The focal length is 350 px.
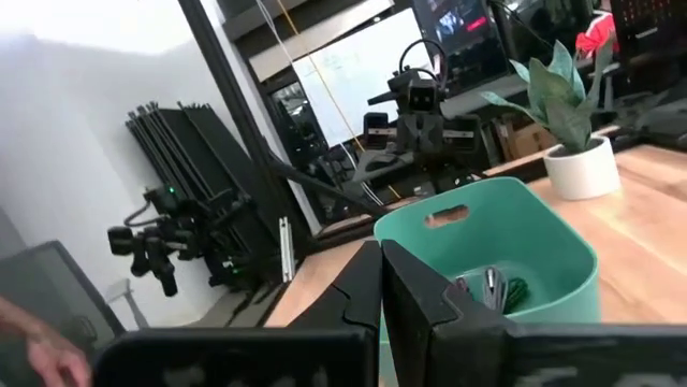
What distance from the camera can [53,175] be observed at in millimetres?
2630

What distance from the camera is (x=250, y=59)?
12.062ft

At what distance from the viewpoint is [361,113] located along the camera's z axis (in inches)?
123.23

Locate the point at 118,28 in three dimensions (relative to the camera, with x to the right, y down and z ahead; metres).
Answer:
(-1.968, -1.407, 2.919)

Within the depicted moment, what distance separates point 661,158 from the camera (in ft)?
1.868

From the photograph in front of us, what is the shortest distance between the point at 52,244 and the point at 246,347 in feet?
7.209

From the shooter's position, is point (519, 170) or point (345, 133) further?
point (345, 133)

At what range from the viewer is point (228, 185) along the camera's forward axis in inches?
121.67

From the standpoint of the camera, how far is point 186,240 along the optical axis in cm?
81.6

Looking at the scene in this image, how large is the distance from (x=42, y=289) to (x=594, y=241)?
6.938ft

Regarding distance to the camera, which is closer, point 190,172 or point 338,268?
point 338,268

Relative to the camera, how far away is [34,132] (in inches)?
100.73

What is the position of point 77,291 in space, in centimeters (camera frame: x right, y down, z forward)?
(-134.4, 48.2, 169.4)

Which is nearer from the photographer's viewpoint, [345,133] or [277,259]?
[277,259]

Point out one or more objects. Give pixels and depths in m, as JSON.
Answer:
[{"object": "teal plastic bin", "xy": [547, 253], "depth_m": 0.351}, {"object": "potted plant", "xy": [568, 129], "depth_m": 0.534}]

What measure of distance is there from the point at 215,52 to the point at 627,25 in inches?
86.51

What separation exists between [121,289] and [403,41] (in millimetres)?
2626

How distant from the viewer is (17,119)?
2.528 metres
